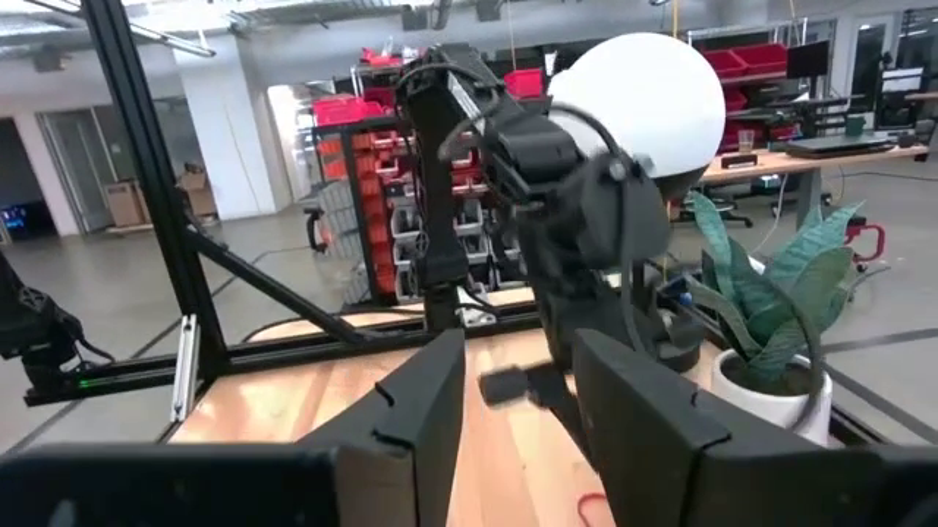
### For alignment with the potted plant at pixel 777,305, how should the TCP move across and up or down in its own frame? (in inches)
right 10, down 4

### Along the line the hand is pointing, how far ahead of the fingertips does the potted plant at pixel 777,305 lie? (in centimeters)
26

